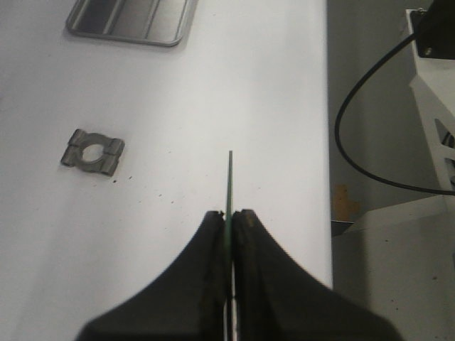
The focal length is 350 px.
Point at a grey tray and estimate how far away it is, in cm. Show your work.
Position in the image: (143, 21)
Edge pixels: (66, 23), (190, 23)
Span in pixels = 190 - 66 = 124 px
True span ~ 15.3 cm
Distance = focal length * true span / span in pixels = 350 * 15.3 / 124 = 43.2 cm
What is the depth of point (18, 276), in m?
0.301
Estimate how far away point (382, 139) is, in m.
1.262
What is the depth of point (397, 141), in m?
1.259
